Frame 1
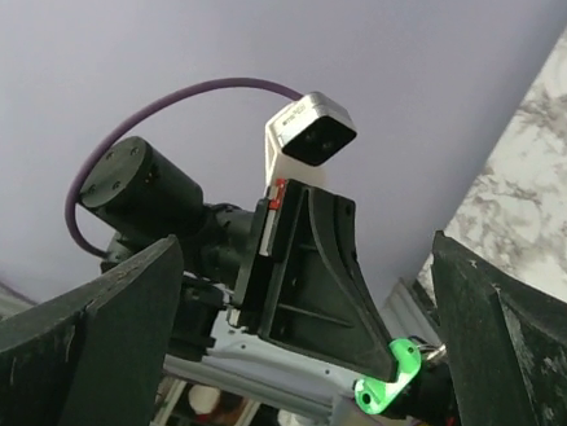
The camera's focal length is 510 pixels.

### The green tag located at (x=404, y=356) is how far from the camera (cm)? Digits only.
27.9

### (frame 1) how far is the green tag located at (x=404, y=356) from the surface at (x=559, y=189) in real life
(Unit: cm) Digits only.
49.3

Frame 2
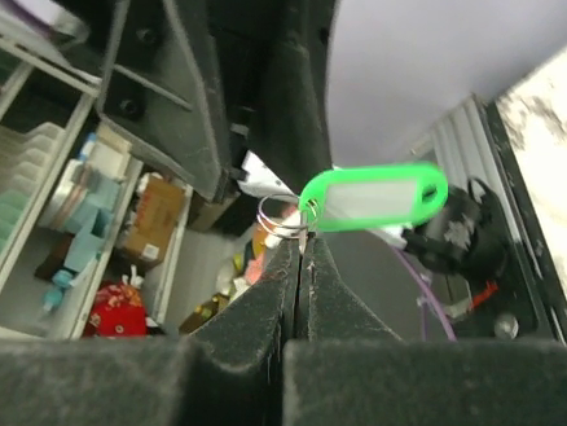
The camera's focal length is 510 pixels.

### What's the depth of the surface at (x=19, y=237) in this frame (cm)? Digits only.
206.6

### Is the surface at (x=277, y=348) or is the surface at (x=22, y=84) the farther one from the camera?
surface at (x=22, y=84)

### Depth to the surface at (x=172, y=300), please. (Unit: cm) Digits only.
263.0

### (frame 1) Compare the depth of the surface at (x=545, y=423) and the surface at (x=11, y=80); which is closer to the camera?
surface at (x=545, y=423)

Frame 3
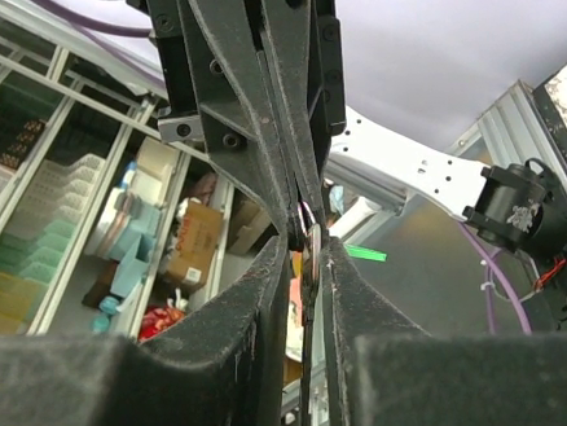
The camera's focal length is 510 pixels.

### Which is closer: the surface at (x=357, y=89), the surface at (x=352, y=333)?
surface at (x=352, y=333)

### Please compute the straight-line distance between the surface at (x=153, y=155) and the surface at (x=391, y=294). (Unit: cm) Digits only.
209.8

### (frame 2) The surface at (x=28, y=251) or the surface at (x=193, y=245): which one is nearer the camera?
surface at (x=28, y=251)

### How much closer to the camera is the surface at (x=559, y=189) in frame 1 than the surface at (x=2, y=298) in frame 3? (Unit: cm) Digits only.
127.5

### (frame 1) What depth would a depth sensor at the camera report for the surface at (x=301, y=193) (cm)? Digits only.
32.2

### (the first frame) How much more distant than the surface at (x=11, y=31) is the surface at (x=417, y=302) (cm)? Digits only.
12.1

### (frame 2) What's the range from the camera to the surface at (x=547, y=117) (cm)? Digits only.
63.0

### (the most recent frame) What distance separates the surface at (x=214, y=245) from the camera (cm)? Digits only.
253.8

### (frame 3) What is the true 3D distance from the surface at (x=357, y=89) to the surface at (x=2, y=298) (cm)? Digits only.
167.0

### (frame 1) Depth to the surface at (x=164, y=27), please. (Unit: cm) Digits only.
77.7

